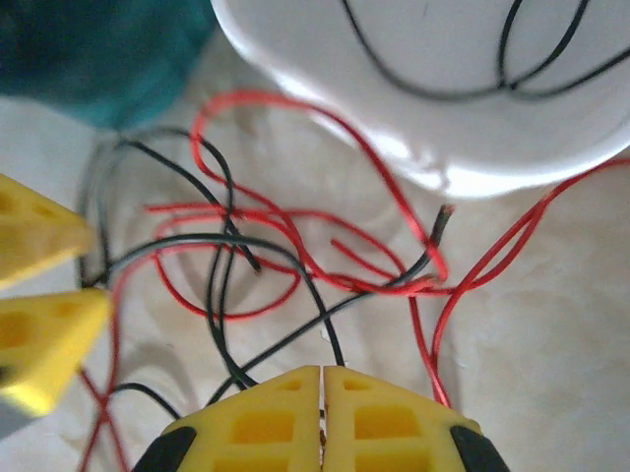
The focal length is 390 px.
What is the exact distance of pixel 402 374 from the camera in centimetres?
17.1

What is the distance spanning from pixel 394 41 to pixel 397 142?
101mm

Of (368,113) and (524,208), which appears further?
(524,208)

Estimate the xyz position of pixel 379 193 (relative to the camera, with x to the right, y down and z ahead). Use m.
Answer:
(0.031, -0.022, 0.185)

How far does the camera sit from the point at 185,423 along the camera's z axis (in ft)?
0.21

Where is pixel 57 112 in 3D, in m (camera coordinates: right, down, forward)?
(-0.153, -0.076, 0.227)

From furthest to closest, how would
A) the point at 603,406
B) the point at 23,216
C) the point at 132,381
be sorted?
1. the point at 132,381
2. the point at 603,406
3. the point at 23,216

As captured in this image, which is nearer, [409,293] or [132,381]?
[409,293]

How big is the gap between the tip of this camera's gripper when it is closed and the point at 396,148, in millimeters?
80

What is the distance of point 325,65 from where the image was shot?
0.20 m

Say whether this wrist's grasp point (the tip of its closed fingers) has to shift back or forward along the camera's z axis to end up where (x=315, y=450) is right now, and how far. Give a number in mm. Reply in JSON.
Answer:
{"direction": "back", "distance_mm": 35}

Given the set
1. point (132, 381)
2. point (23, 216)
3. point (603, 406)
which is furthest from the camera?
point (132, 381)

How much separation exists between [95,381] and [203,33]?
18.6 cm

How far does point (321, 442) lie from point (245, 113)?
0.17m

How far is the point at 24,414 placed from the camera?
10.7cm

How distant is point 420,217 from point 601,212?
7.7 cm

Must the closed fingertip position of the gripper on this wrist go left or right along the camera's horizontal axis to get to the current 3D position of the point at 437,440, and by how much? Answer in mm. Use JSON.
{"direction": "right", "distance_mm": 18}

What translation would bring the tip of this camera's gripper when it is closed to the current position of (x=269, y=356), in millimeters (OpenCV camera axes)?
(-22, 19, 88)

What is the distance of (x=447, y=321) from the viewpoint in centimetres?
17.1

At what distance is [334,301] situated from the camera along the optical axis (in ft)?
0.59

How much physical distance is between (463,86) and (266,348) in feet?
0.51

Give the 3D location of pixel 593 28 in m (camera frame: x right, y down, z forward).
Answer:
(0.126, -0.097, 0.174)

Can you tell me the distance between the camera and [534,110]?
0.17m

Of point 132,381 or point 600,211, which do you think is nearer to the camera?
point 600,211

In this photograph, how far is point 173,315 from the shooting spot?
0.638ft

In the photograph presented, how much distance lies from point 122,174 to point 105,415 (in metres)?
0.13

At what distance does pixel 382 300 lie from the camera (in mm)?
177
